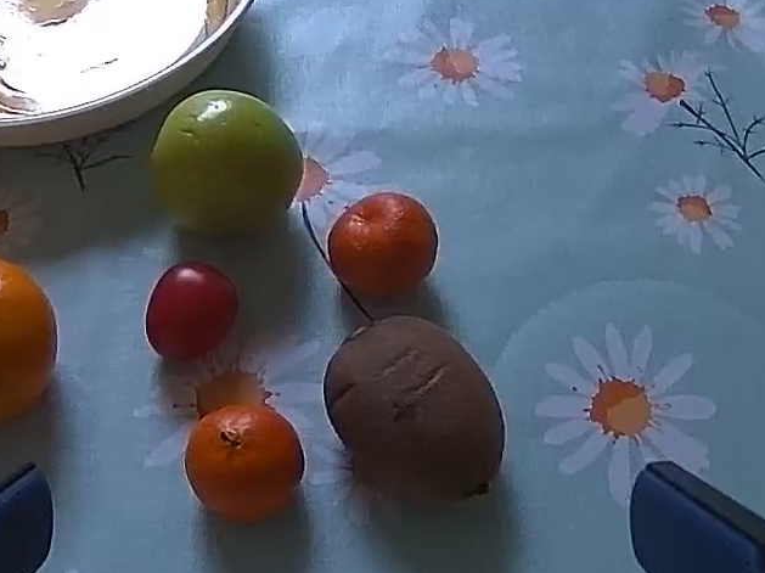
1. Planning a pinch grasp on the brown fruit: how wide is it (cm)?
4.9 centimeters
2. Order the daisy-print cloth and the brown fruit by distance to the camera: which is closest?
the brown fruit
